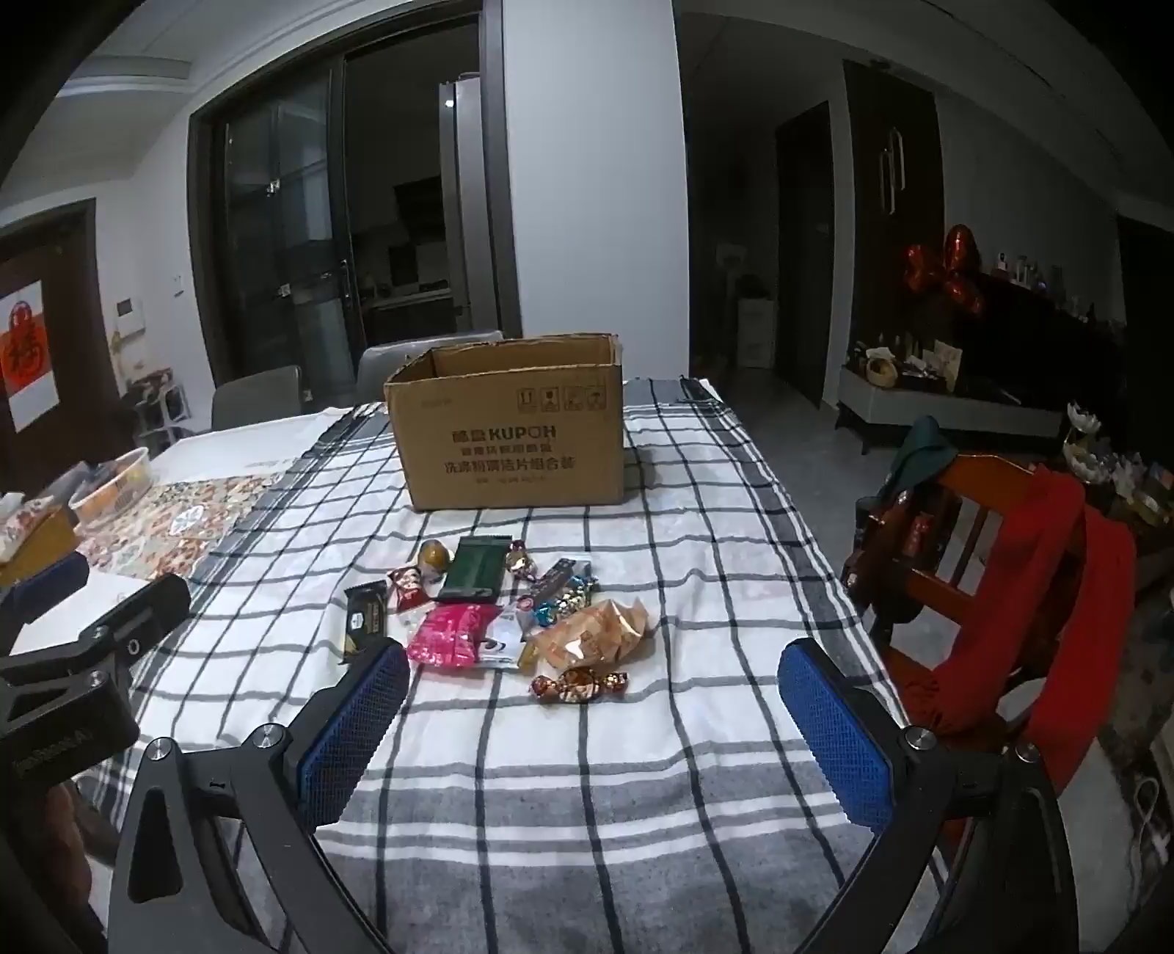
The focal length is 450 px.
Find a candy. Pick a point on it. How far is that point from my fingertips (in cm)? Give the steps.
Where the fingertips would meet: at (597, 630), depth: about 12.9 cm
Candy: at (577, 684), depth: about 26.6 cm
Forward = object depth - fingertip depth = 26.6 - 12.9 = 13.7 cm
Right of the fingertips: about -1.2 cm
Down from the fingertips: about 7.4 cm
Distance = sqrt(forward^2 + right^2 + down^2) = sqrt(13.7^2 + (-1.2)^2 + 7.4^2) = 15.6 cm
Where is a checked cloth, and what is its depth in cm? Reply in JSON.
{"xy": [674, 816], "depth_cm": 20.1}
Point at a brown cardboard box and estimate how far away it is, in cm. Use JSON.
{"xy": [495, 422], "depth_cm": 41.8}
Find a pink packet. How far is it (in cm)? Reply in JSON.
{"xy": [450, 634], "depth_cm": 29.5}
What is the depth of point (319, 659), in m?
0.295
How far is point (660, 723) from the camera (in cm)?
25.6
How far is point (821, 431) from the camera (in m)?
2.377
